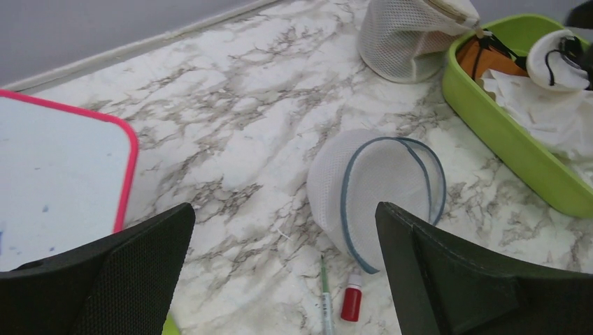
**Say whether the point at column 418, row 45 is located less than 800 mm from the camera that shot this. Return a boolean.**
True

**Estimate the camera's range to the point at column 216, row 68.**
520 mm.

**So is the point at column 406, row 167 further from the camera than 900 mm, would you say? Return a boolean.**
False

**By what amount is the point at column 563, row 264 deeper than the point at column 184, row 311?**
72 mm.

